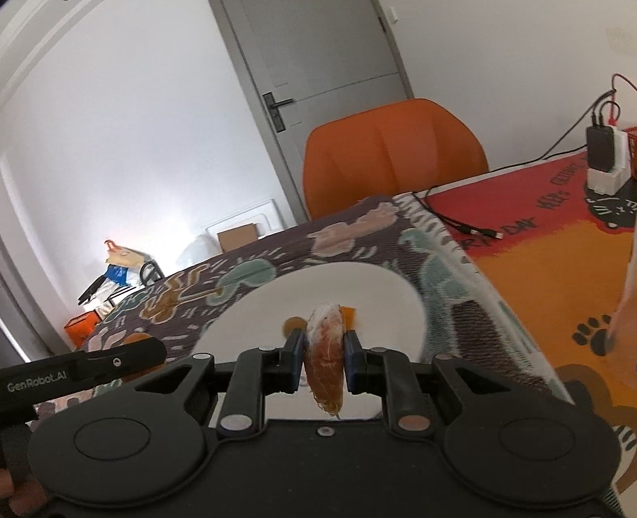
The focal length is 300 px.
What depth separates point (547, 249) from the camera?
264mm

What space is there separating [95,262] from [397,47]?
98.46 inches

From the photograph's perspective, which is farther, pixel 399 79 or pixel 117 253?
pixel 117 253

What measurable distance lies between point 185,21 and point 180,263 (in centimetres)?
151.1

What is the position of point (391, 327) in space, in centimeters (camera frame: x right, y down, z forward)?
(5.6, 5.2, 22.2)

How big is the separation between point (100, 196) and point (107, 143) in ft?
1.234

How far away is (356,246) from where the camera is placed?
0.401m

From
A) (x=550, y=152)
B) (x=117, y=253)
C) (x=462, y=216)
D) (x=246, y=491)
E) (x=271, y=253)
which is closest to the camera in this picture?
(x=246, y=491)

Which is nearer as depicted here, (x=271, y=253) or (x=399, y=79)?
(x=271, y=253)

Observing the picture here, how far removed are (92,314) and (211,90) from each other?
1845mm

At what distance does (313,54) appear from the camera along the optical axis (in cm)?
138.6

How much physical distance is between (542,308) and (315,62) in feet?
5.424

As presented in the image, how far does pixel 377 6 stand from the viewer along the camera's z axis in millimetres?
1240

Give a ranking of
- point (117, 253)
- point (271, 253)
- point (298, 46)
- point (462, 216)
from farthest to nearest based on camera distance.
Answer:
point (117, 253) > point (298, 46) > point (271, 253) > point (462, 216)

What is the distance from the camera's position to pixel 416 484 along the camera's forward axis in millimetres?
38

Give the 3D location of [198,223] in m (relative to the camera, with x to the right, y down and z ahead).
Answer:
(-0.751, -0.226, 1.786)

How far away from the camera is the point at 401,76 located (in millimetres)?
1445

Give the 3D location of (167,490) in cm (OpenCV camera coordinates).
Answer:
(-2.5, 3.8, 3.4)

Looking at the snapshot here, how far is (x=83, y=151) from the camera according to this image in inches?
59.36

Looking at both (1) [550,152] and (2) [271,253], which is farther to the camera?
(1) [550,152]

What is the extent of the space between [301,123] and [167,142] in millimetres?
806

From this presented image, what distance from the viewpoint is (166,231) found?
70.78 inches

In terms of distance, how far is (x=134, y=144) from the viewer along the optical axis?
60.68 inches
